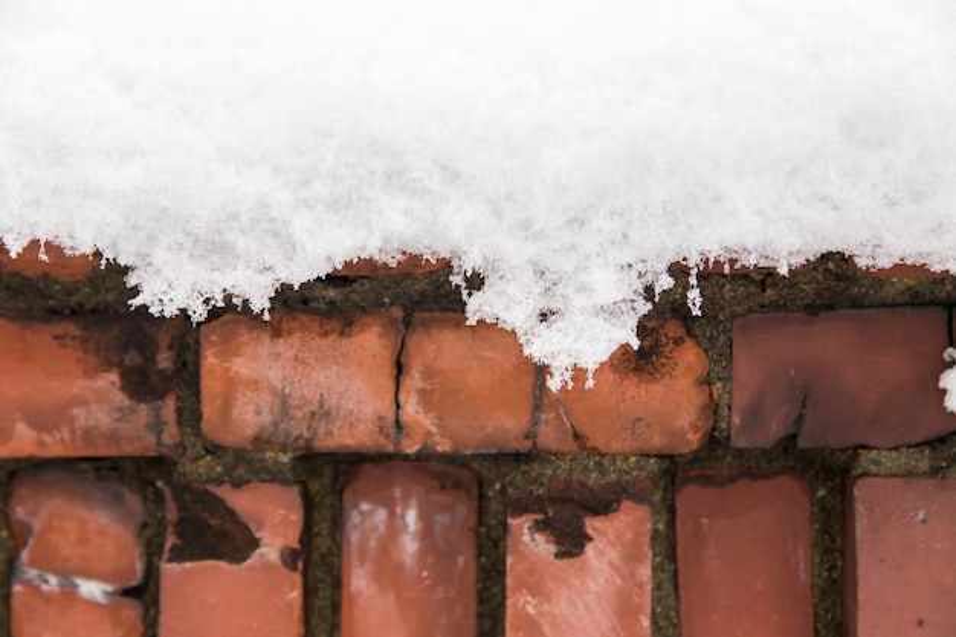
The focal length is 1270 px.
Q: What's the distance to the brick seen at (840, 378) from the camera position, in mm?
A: From the lens, the brick seen at (840, 378) is about 523 millimetres away.
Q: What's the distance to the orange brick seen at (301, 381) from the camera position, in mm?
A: From the lens, the orange brick seen at (301, 381) is about 526 millimetres away.
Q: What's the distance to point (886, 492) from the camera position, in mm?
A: From the lens, point (886, 492) is about 531 millimetres away.
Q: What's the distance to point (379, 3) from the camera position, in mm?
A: From the lens, point (379, 3) is about 525 millimetres away.
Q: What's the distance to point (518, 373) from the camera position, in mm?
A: From the lens, point (518, 373) is about 525 millimetres away.
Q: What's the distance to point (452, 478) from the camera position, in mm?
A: From the lens, point (452, 478) is about 549 millimetres away.
